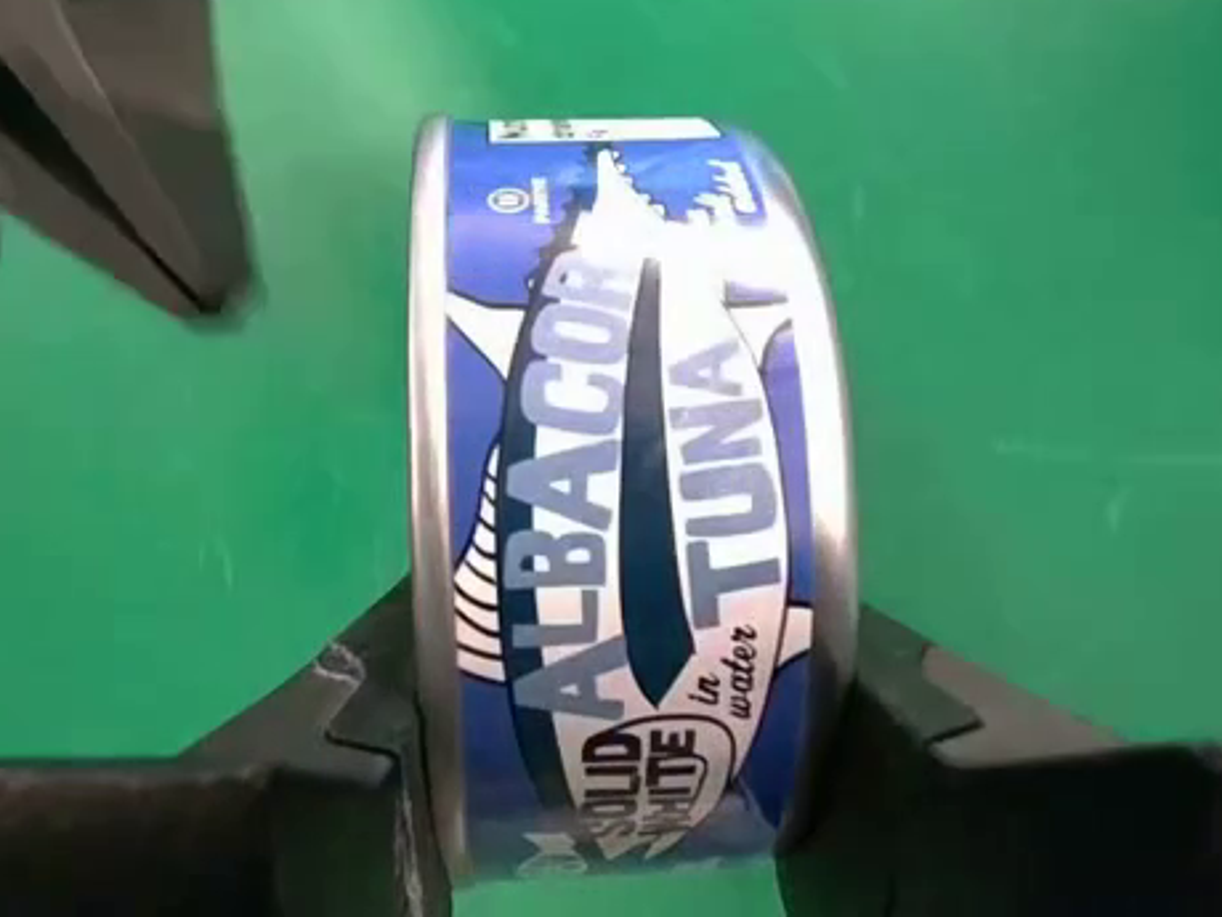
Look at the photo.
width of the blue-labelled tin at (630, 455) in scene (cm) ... 3.3
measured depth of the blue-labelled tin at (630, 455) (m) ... 0.064
